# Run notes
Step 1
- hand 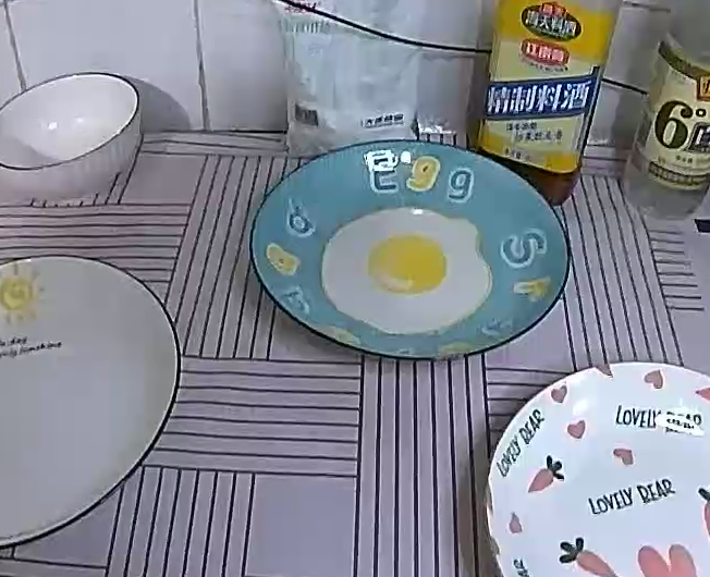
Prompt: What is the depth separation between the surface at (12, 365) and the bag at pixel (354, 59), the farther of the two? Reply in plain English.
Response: The extra depth of the bag at pixel (354, 59) over the surface at (12, 365) is 74 mm.

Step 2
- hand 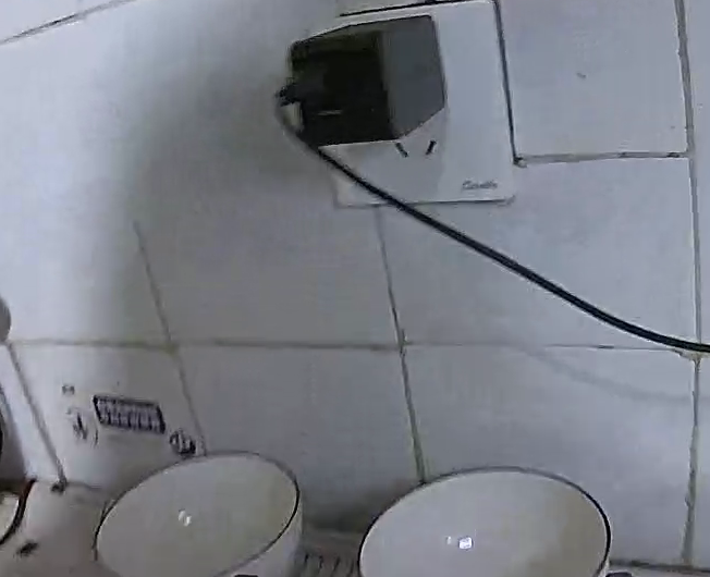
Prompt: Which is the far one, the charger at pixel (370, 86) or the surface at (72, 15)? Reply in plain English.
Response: Between the charger at pixel (370, 86) and the surface at (72, 15), the object deeper in the scene is the surface at (72, 15).

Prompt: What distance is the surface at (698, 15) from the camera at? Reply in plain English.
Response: The surface at (698, 15) is at a depth of 299 mm.

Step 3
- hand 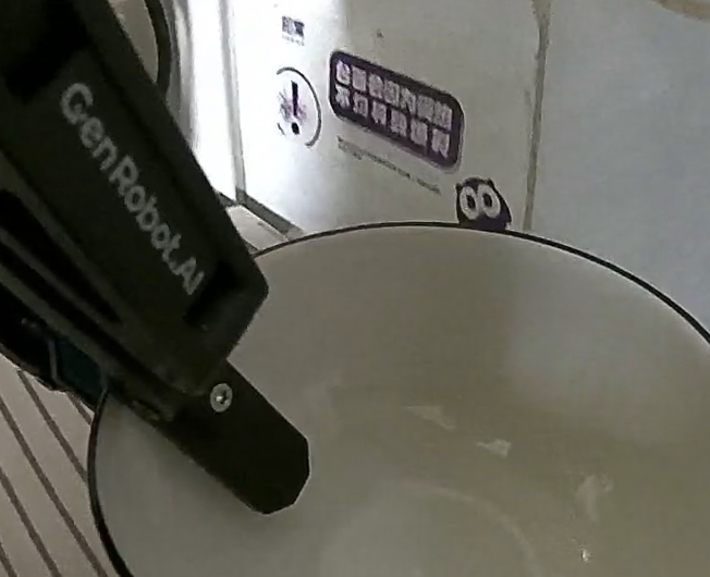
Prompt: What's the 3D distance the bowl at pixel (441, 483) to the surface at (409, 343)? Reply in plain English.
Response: Straight-line distance, the bowl at pixel (441, 483) to the surface at (409, 343): 31 mm.

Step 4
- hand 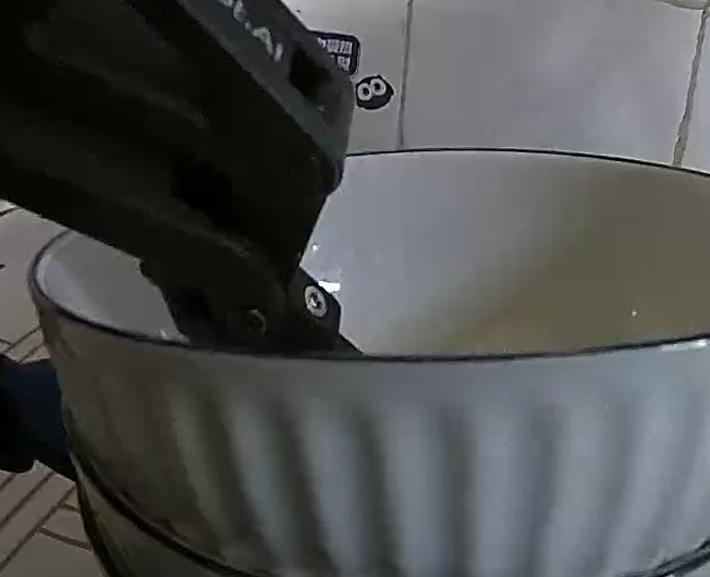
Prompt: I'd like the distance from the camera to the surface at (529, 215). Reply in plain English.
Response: The surface at (529, 215) has a depth from the camera of 166 mm.

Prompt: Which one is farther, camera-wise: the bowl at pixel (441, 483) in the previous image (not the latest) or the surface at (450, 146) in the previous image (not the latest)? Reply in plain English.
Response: Comparing the surface at (450, 146) in the previous image (not the latest) and the bowl at pixel (441, 483) in the previous image (not the latest), the more distant object is the surface at (450, 146) in the previous image (not the latest).

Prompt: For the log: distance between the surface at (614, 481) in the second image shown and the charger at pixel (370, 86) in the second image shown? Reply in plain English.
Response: The surface at (614, 481) in the second image shown and the charger at pixel (370, 86) in the second image shown sit about 242 mm from each other.

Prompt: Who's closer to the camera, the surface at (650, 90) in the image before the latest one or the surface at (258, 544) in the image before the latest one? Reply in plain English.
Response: Of the surface at (258, 544) in the image before the latest one and the surface at (650, 90) in the image before the latest one, the one nearer the lens is the surface at (258, 544) in the image before the latest one.

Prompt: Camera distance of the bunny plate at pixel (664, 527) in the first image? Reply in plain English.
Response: The distance from the camera to the bunny plate at pixel (664, 527) in the first image is 392 mm.

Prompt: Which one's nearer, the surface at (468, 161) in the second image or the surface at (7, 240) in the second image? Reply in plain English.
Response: Of the surface at (7, 240) in the second image and the surface at (468, 161) in the second image, the one nearer the lens is the surface at (468, 161) in the second image.

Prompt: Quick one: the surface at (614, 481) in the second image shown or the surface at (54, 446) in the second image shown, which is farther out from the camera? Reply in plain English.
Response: Of the two, the surface at (54, 446) in the second image shown and the surface at (614, 481) in the second image shown, the farther is the surface at (54, 446) in the second image shown.

